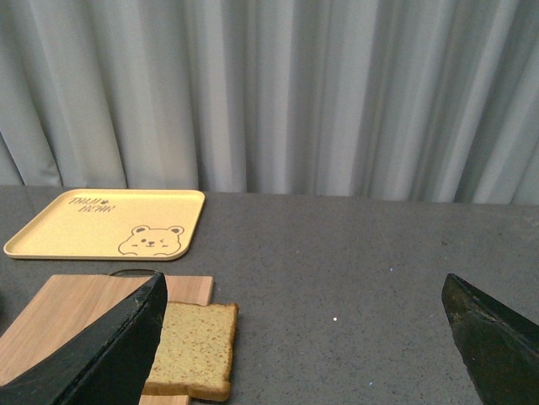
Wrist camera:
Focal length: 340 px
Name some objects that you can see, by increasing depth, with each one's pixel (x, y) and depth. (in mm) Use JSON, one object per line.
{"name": "bread slice", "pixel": [194, 353], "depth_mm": 367}
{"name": "wooden cutting board", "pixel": [66, 305], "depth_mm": 445}
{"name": "yellow tray", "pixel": [82, 224], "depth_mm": 645}
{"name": "gray curtain", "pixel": [430, 100], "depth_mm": 652}

